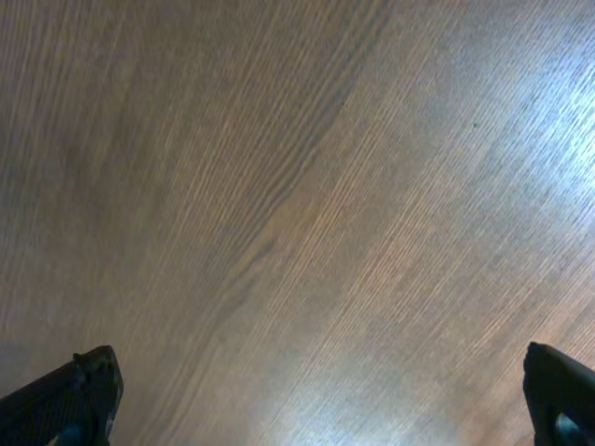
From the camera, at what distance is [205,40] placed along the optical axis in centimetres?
25.6

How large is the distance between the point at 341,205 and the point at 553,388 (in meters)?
0.21

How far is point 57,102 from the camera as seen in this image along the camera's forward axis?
278 millimetres

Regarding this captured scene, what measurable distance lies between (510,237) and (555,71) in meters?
0.11

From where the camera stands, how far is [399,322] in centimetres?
31.6

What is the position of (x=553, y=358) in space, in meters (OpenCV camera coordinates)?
(0.052, 0.028, 0.079)

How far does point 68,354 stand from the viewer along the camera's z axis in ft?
1.16

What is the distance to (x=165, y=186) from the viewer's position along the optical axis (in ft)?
0.96

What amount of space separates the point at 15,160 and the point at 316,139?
21.8 centimetres

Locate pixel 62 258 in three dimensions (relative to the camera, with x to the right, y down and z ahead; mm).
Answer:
(-183, 28, 320)

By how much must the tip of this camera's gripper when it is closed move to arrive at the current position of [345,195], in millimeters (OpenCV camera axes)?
(31, -54, 188)

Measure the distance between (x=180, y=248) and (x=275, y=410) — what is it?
0.17 meters

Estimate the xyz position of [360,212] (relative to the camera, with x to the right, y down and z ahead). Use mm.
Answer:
(45, -8, 287)

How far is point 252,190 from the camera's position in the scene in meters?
0.29

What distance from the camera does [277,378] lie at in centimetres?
34.5

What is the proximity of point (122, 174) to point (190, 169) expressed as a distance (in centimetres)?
5.0

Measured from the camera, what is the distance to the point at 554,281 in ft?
0.96

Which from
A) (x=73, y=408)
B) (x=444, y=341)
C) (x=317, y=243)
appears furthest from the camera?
(x=444, y=341)

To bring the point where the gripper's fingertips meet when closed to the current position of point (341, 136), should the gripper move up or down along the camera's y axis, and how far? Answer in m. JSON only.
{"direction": "up", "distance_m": 0.092}

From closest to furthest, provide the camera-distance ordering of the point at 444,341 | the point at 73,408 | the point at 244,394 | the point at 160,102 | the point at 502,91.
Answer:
the point at 73,408, the point at 502,91, the point at 160,102, the point at 444,341, the point at 244,394

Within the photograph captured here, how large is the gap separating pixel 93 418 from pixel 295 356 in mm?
259

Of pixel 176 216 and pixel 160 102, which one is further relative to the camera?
pixel 176 216

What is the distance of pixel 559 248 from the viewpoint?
0.28m

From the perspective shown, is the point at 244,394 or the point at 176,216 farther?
the point at 244,394

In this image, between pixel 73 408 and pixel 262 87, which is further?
pixel 262 87

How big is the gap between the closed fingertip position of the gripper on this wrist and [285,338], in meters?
0.24

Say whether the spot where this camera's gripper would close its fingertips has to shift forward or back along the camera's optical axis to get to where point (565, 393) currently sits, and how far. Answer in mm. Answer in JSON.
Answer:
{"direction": "back", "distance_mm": 21}
